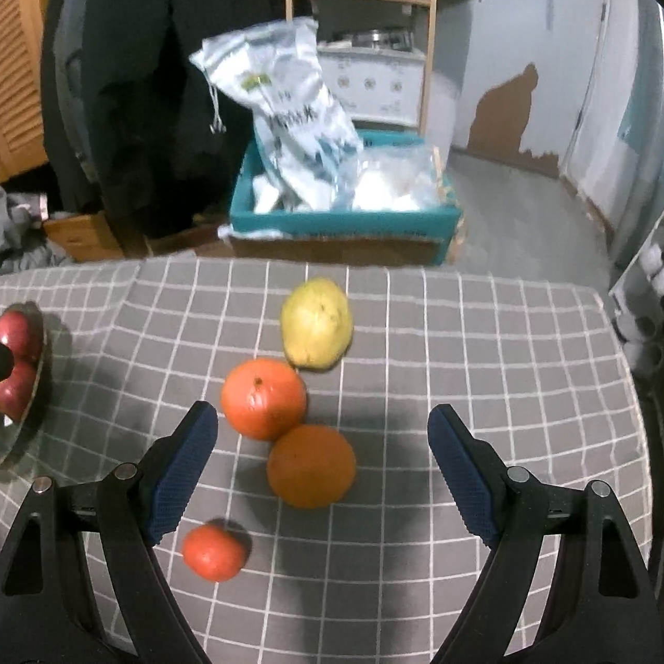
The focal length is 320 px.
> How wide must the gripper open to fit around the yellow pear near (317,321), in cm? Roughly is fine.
Around 6 cm.
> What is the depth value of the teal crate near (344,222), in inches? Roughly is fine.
Around 17 in.
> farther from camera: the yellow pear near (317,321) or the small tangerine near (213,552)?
The yellow pear.
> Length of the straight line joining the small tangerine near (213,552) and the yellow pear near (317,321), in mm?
Around 186 mm.
